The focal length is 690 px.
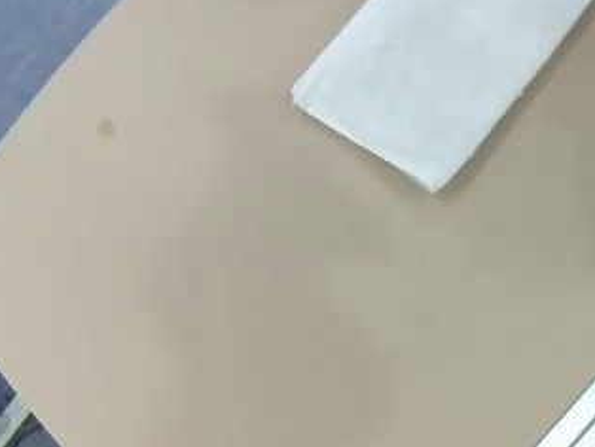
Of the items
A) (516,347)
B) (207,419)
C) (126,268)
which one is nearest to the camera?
(516,347)

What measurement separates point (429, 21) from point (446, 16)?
1.7 centimetres

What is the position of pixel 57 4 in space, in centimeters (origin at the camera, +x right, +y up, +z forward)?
(-69.2, 62.6, 182.2)

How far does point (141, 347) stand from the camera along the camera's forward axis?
2.060 feet

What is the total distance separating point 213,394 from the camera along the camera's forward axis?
0.603 metres

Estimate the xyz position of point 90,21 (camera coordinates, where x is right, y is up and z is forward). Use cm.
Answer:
(-57.5, 55.4, 178.1)

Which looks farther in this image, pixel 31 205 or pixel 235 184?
pixel 31 205

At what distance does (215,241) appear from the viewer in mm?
627

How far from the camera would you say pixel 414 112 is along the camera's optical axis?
602 millimetres

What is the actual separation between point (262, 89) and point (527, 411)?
375mm

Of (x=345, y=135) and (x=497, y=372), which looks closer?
(x=497, y=372)

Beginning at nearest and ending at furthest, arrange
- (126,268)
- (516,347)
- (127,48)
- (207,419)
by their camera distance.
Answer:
1. (516,347)
2. (207,419)
3. (126,268)
4. (127,48)

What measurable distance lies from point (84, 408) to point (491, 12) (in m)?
0.535

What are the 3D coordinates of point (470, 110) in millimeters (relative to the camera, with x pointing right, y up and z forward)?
(150, 102, 589)

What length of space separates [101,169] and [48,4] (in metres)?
1.401

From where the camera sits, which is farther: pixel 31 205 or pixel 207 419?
pixel 31 205

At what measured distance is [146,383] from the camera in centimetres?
62.1

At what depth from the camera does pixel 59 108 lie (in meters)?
0.696

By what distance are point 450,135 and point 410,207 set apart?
7.3 cm

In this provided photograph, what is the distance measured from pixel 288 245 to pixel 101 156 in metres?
0.218

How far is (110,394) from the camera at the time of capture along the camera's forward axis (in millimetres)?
628

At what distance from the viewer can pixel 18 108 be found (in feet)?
5.883

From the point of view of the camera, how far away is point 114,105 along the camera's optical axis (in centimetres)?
67.9
